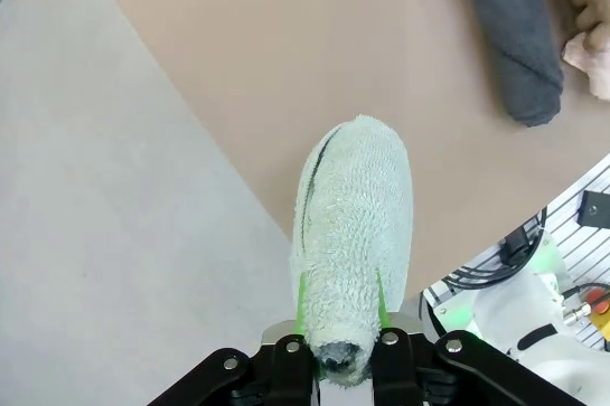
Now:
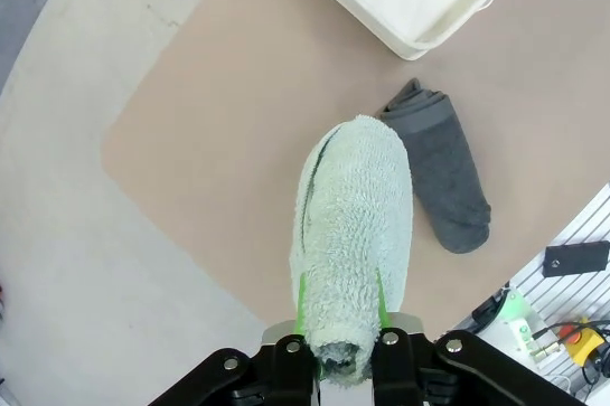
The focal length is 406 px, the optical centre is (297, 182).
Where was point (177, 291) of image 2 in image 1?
[140, 236]
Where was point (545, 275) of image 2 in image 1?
[581, 224]
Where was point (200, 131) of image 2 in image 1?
out of view
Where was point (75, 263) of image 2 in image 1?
[37, 191]
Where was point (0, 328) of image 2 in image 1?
out of view
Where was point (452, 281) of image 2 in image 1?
[506, 177]
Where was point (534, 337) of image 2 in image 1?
[564, 295]
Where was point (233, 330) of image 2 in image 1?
[193, 290]
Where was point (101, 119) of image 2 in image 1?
[99, 35]
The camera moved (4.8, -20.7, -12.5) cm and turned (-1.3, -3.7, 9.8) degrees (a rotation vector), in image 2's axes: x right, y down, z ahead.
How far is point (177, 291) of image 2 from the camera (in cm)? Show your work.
Same point in image 1: (140, 236)
Lens distortion: too large to triangulate
Depth by eye ≈ 170.9 cm
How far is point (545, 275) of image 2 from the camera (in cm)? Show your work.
Same point in image 1: (581, 224)
Lens distortion: too large to triangulate
Depth by eye ≈ 65.7 cm
